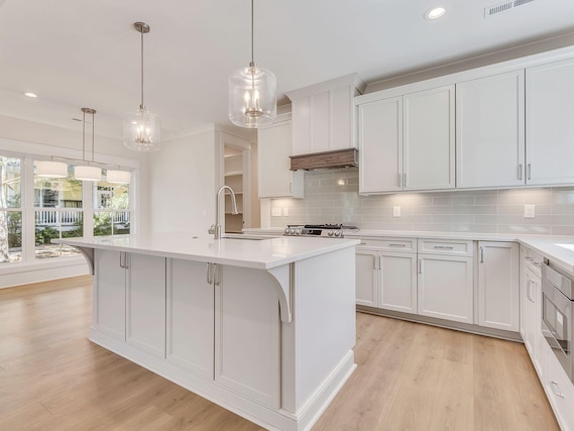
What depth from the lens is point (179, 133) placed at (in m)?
5.41

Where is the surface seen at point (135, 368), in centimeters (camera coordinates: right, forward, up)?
(-110, 207, -111)

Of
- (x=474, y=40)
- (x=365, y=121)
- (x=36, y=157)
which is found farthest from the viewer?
(x=36, y=157)

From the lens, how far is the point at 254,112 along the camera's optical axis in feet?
7.03

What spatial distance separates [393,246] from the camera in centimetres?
308

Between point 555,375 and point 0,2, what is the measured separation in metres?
3.84

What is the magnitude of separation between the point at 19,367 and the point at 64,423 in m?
0.91

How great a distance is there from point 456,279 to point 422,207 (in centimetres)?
93

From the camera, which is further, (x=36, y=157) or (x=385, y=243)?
(x=36, y=157)

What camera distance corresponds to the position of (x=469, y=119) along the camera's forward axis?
2902mm

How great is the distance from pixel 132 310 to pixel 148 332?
0.23 meters

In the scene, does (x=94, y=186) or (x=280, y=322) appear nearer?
(x=280, y=322)

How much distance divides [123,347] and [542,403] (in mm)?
2816

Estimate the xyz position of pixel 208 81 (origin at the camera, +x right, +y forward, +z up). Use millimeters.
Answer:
(-939, 3434, 1592)

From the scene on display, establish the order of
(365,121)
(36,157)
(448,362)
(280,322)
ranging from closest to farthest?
(280,322), (448,362), (365,121), (36,157)

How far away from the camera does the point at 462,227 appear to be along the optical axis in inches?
126

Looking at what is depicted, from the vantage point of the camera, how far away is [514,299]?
2.56 meters

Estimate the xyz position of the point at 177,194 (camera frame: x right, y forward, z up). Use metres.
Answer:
(-2.13, 5.55, 0.41)

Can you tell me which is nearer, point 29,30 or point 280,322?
point 280,322

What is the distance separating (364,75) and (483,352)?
9.70 ft

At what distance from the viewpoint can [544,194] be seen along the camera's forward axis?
2871mm

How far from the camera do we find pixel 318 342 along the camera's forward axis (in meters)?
1.71

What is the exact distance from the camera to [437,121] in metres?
3.04
